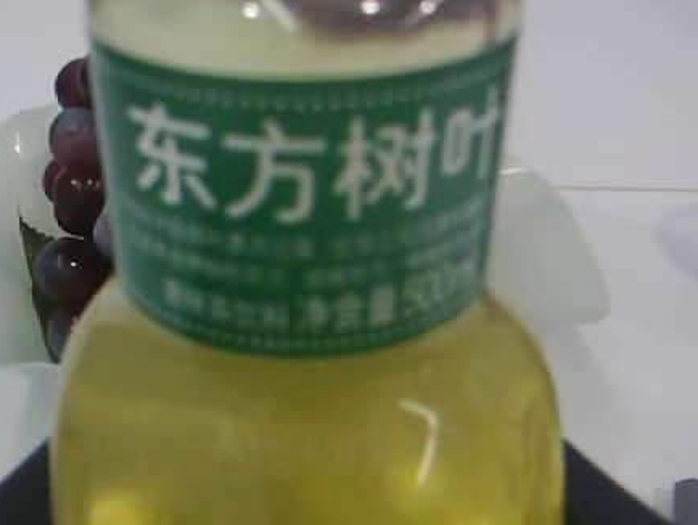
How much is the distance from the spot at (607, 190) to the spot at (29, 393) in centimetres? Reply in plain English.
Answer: Approximately 29.9 centimetres.
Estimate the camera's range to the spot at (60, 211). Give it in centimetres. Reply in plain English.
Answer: 23.9 centimetres, roughly.
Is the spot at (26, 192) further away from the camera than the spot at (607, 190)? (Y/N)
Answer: N
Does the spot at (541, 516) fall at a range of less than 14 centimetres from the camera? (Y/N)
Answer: Y
